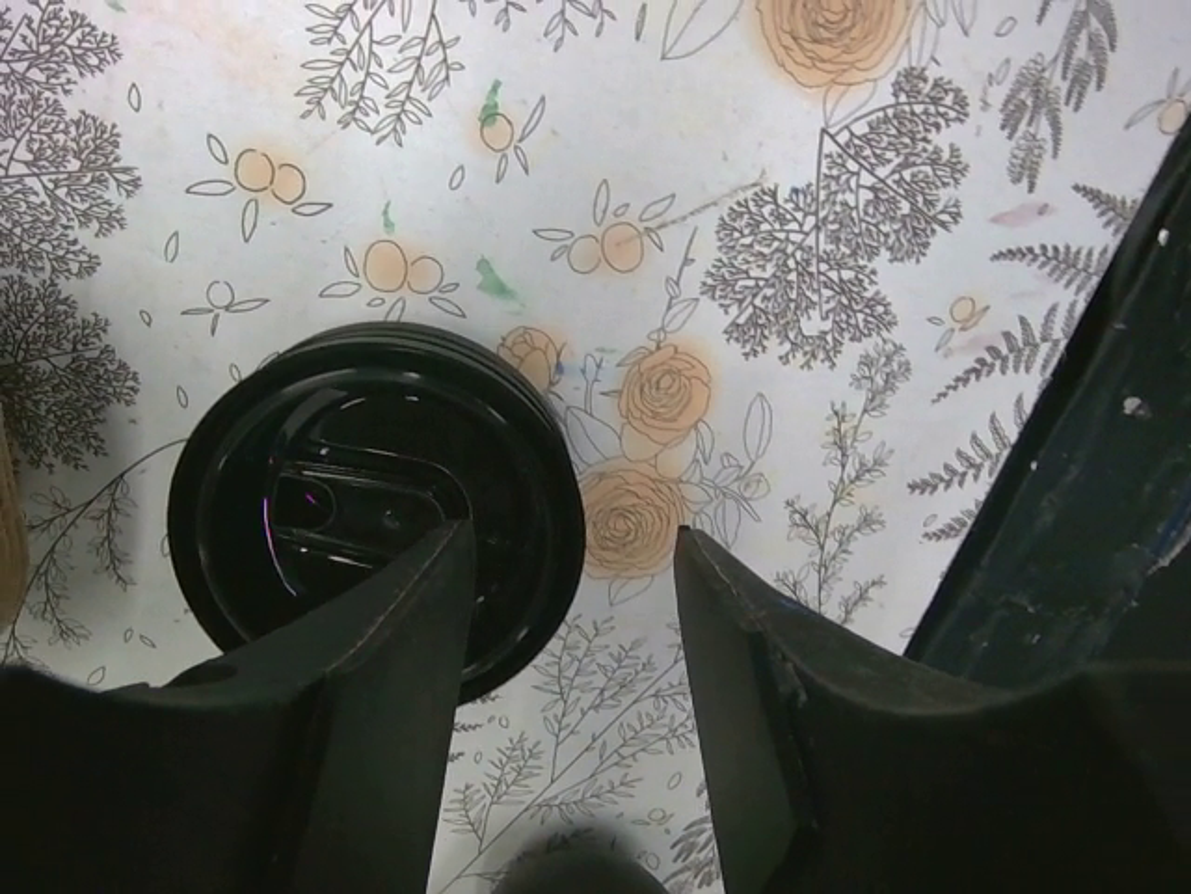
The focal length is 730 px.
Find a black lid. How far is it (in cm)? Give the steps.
Location: (378, 433)
Opposite edges: (181, 457), (583, 542)
Size in the image = sqrt((583 - 181)^2 + (542 - 457)^2) = 411 px
Real size ≈ 8.8 cm
Distance from the camera = focal length * real size / size in the image = 730 * 8.8 / 411 = 15.6 cm
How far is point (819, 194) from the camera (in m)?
0.193
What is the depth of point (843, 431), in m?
0.219
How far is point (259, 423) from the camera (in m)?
0.152
